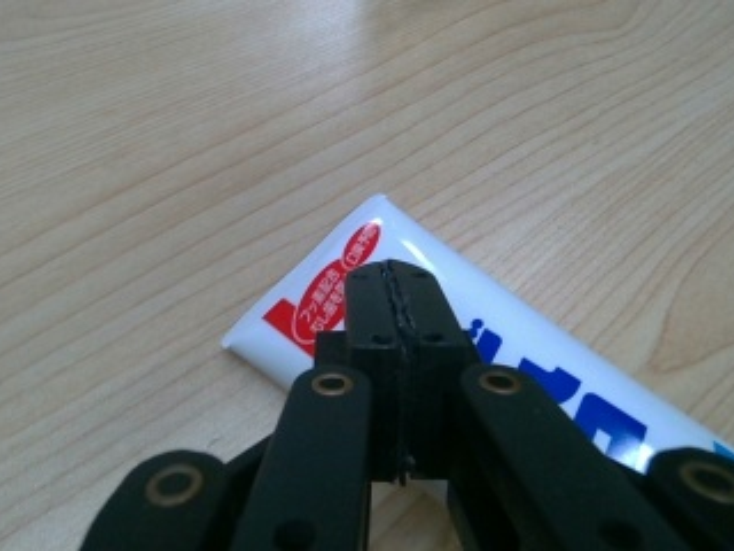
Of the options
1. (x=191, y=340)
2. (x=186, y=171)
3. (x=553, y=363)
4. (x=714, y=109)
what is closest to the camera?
(x=553, y=363)

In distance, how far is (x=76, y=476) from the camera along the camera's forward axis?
0.11m

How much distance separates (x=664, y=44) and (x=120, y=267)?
0.21 metres

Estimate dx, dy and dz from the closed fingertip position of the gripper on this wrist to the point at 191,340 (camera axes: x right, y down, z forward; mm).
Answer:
(-48, 10, 16)

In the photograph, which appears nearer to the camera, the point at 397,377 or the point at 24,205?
the point at 397,377

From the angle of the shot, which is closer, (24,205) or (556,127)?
(24,205)

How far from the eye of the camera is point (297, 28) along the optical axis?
0.619 feet

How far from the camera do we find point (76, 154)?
15.6 centimetres

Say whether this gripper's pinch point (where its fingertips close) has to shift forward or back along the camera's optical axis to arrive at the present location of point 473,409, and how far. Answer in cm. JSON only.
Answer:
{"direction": "back", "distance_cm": 4.5}

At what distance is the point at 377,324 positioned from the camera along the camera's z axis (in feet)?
0.28

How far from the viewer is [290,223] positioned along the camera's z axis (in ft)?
0.48

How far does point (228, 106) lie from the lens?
0.17m

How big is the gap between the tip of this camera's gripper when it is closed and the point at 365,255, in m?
0.01

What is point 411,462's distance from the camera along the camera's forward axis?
80 mm

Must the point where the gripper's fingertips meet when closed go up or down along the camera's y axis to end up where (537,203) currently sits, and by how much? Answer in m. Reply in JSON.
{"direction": "up", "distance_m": 0.030}

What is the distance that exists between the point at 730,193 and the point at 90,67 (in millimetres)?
220

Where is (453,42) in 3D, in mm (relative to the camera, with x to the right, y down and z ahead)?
(32, -87, 189)

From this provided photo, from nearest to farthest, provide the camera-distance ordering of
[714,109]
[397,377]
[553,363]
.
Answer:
[397,377]
[553,363]
[714,109]

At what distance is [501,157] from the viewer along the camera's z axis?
16.4cm

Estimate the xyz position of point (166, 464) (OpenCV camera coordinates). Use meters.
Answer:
(-0.025, 0.023, 0.059)

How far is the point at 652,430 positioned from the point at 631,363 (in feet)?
0.13

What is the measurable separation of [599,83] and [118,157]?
168 mm

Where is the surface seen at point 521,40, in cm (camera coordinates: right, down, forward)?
(5.8, -8.9, 19.1)

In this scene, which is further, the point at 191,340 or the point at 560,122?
the point at 560,122

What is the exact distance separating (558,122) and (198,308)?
13.2 centimetres

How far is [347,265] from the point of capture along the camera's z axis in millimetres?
118

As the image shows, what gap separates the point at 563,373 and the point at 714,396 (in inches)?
2.14
